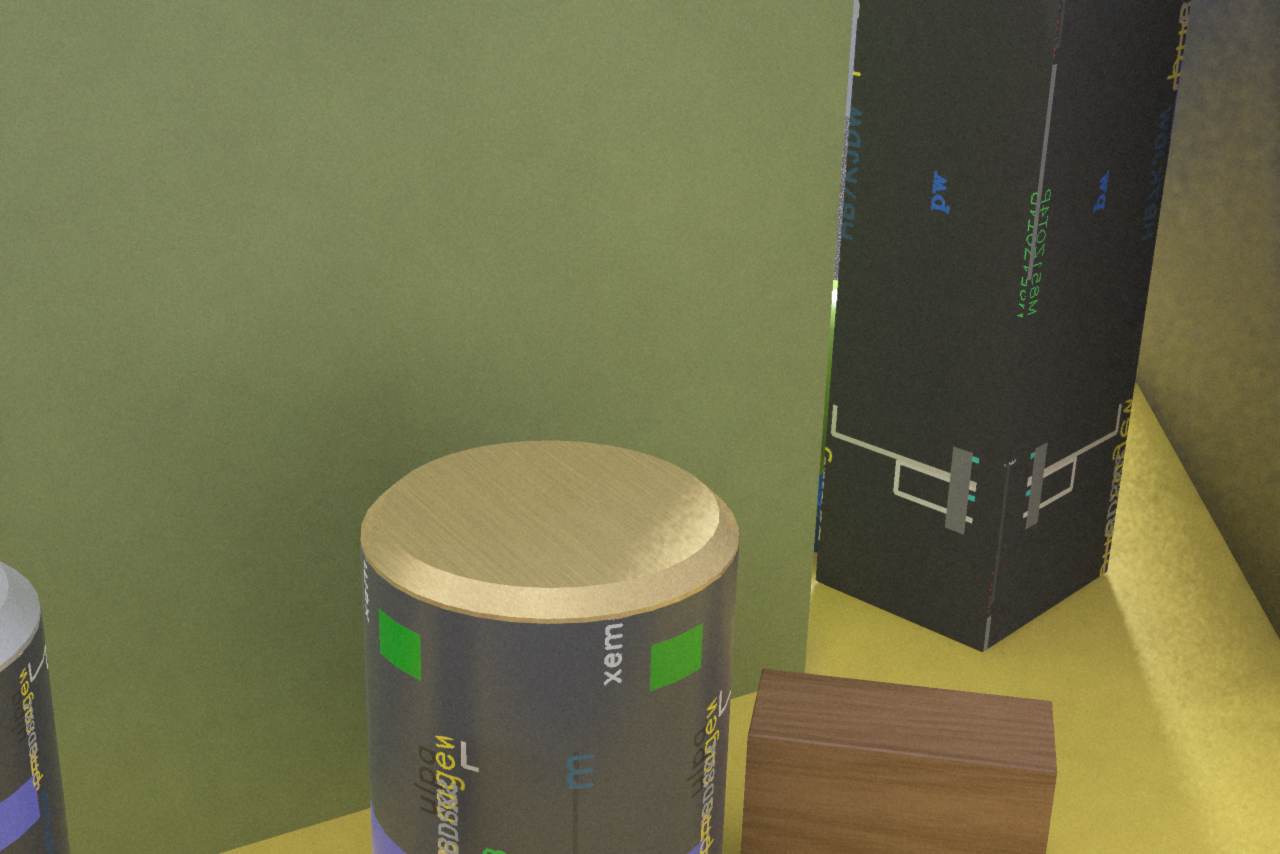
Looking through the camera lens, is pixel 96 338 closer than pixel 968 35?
Yes

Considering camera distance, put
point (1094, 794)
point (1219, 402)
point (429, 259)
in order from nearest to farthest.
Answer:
point (429, 259), point (1094, 794), point (1219, 402)

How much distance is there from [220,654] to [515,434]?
85 millimetres

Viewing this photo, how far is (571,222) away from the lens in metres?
0.41

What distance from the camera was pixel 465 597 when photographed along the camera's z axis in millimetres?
317

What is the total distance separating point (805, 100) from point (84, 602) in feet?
0.67

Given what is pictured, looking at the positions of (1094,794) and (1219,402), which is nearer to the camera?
(1094,794)

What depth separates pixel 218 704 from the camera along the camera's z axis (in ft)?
1.33

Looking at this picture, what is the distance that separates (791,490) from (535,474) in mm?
130

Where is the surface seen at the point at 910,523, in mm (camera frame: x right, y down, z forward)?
(80, 28, 522)

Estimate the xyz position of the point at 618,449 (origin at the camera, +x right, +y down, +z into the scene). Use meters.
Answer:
(-0.005, 0.005, 0.373)

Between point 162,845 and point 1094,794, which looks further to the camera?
point 1094,794

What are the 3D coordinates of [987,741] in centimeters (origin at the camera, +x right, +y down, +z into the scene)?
(7.6, 6.9, 38.9)

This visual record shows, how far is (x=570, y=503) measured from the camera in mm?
348

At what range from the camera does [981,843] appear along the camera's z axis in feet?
1.28

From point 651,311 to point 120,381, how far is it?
128mm

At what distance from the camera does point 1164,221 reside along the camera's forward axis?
2.056 feet

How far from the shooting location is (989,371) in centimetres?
48.8

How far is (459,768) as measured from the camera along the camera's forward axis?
0.33 meters

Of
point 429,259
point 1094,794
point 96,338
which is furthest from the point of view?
point 1094,794

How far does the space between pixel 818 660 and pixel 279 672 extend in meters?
0.17

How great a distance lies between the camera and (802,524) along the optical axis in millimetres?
480

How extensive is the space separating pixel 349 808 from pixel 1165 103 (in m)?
0.29
